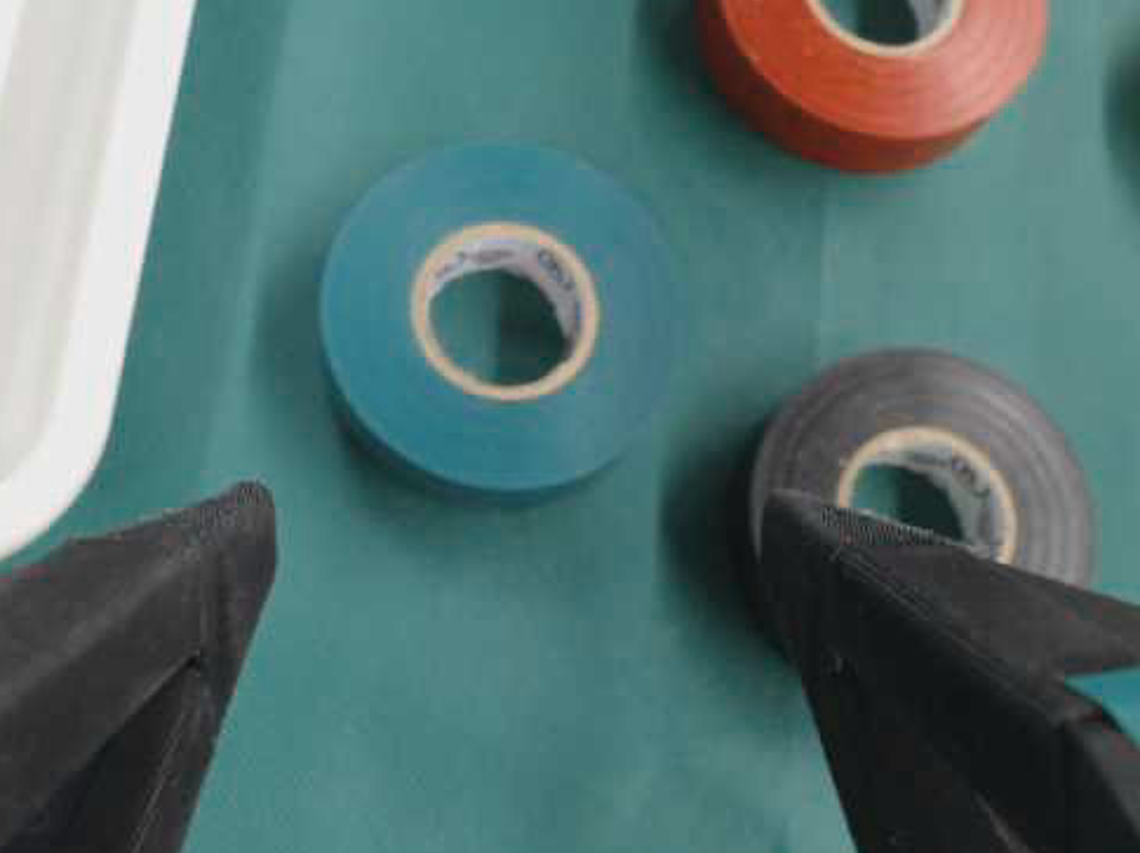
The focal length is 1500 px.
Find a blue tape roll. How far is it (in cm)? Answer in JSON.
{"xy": [513, 210], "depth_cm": 29.8}
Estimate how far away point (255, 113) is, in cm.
31.3
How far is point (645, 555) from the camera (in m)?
0.300
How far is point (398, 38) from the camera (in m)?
0.323
